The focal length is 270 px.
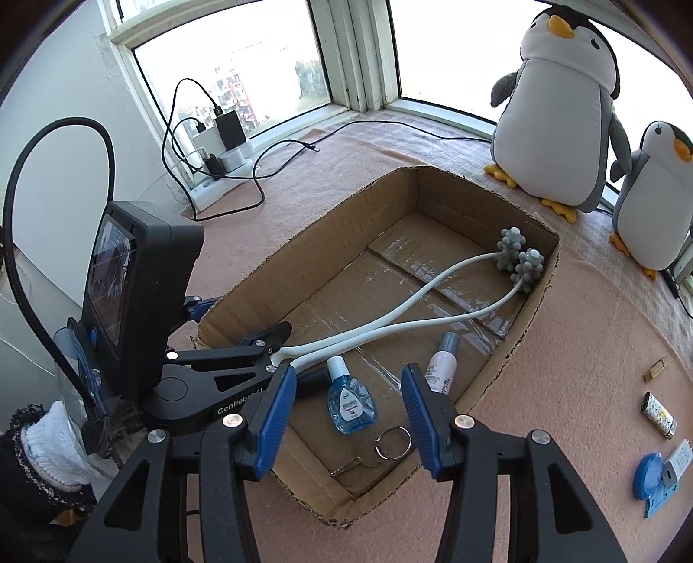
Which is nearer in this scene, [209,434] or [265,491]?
[209,434]

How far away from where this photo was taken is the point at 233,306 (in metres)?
0.195

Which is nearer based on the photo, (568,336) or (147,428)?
(147,428)

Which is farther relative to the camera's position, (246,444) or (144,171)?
(144,171)

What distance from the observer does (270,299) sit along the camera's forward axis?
0.219 meters

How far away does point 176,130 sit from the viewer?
0.304 m

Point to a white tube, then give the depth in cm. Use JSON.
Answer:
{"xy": [441, 371], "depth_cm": 17.1}

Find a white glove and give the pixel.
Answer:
[48,442]

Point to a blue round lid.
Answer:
[648, 477]

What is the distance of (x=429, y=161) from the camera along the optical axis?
1.158 feet

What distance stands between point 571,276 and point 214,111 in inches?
21.78

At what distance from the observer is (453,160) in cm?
34.8

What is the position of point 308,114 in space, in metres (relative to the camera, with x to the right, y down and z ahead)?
(-0.089, -0.416, 0.485)

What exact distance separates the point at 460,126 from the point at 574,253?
33.3 centimetres

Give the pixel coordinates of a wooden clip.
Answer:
(656,368)

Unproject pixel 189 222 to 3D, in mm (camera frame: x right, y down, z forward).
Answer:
(-67, -34, 96)

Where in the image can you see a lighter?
(658, 414)

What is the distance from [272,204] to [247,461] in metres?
0.345

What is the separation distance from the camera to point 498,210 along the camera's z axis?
0.668ft

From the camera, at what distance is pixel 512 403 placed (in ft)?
0.554

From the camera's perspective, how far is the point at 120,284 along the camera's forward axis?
79 millimetres

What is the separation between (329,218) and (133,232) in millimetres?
161
